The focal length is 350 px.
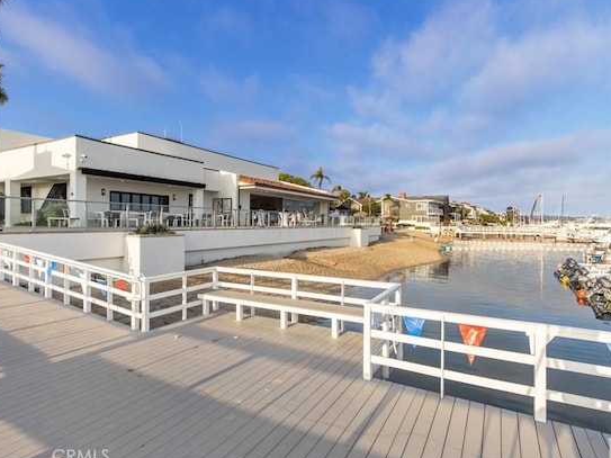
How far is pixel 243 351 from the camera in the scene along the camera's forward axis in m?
5.56

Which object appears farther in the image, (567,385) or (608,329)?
(608,329)

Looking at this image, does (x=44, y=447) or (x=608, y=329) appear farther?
(x=608, y=329)

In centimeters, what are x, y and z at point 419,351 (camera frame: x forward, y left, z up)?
(846, -280, -301)

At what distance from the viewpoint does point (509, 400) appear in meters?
6.41

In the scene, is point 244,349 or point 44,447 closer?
point 44,447

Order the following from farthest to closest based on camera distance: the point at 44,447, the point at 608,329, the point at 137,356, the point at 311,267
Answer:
1. the point at 311,267
2. the point at 608,329
3. the point at 137,356
4. the point at 44,447

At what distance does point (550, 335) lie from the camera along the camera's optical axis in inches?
136

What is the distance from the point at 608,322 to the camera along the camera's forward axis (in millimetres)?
12833

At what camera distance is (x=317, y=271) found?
19016 millimetres

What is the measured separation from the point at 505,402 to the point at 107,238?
12.4 metres

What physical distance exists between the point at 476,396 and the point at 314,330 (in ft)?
10.8

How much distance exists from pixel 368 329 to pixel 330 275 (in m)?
14.1

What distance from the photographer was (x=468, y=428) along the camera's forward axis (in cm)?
339

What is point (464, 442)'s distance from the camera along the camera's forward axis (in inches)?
125

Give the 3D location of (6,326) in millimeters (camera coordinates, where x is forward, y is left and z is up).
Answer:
(6497, 5236, -1717)

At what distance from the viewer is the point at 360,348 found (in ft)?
18.7

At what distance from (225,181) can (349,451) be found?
2214 centimetres

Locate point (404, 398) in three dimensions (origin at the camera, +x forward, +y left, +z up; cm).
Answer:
(401, -115, -197)

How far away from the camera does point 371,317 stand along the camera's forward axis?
182 inches

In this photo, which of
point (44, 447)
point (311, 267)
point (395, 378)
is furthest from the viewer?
point (311, 267)

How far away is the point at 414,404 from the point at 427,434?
59 cm

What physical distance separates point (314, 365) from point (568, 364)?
3061 millimetres
